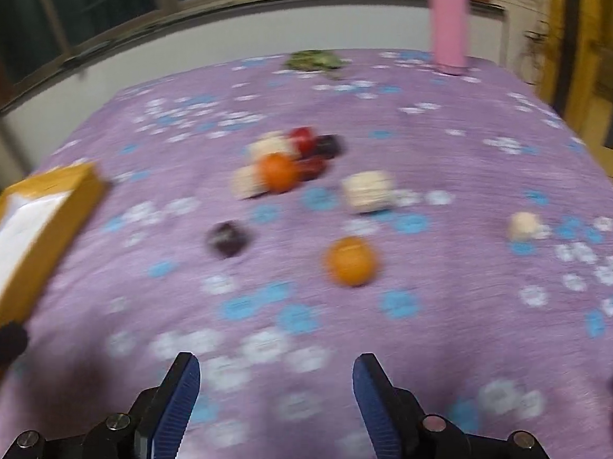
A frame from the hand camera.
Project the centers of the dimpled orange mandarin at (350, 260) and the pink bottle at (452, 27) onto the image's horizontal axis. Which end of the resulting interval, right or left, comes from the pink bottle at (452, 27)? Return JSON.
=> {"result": "right"}
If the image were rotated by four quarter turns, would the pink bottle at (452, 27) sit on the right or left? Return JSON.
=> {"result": "right"}
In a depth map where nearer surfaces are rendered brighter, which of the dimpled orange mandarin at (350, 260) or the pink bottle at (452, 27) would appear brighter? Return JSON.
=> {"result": "the dimpled orange mandarin"}
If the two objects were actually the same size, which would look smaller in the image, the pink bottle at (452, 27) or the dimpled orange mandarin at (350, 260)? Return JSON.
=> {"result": "the pink bottle"}
